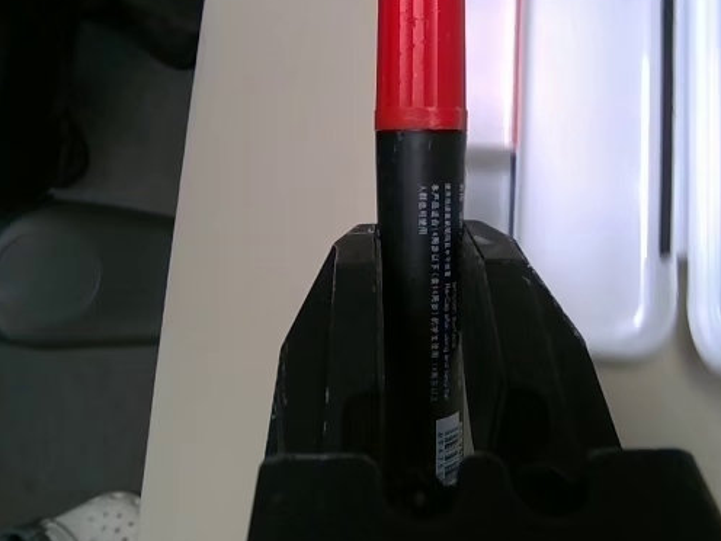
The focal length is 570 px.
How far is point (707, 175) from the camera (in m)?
0.164
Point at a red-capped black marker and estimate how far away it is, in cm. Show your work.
Pixel: (422, 53)
Edge pixels: (378, 219), (461, 219)
Apparent size = 461 - 378 = 83 px
Real size ≈ 1.6 cm
Depth = focal length * real size / apparent size = 570 * 1.6 / 83 = 11.0 cm
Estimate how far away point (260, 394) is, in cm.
18.5
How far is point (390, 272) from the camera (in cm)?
11.0
